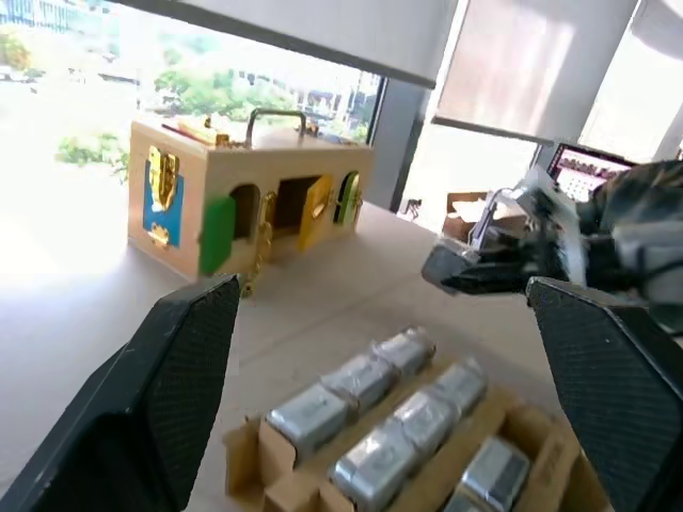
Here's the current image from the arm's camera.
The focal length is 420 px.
[request] Which has the lower depth value, the spot at pixel column 267, row 436 or the spot at pixel column 439, row 37?
[reply] the spot at pixel column 267, row 436
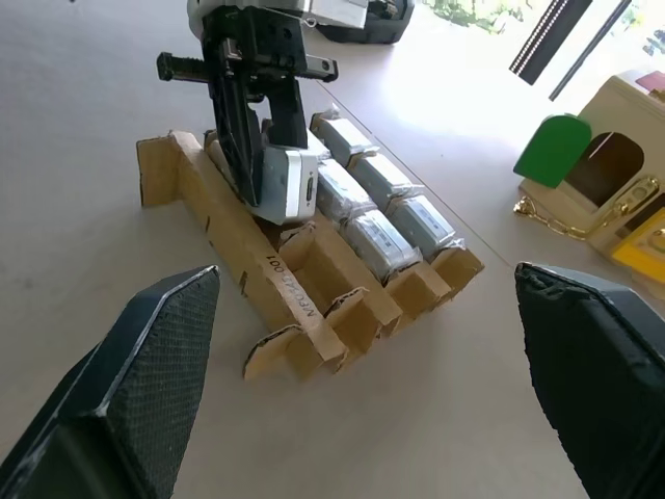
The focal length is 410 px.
[request] Which has the lower depth value, the spot at pixel column 532, row 175 or the spot at pixel column 237, row 111?
[reply] the spot at pixel column 237, row 111
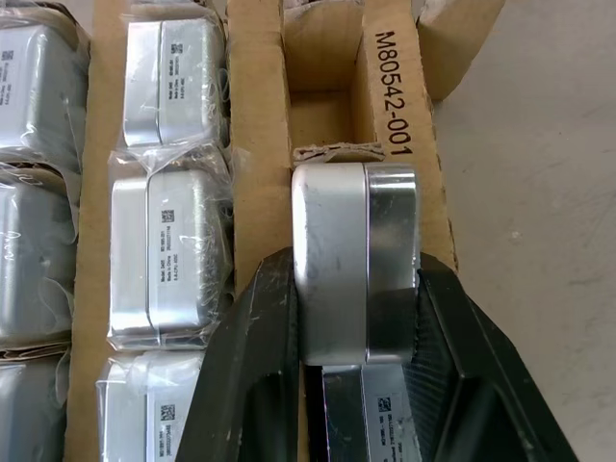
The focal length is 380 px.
[request] Which has the lower depth value, the spot at pixel column 369, row 303 or the spot at pixel column 28, row 93?
[reply] the spot at pixel column 369, row 303
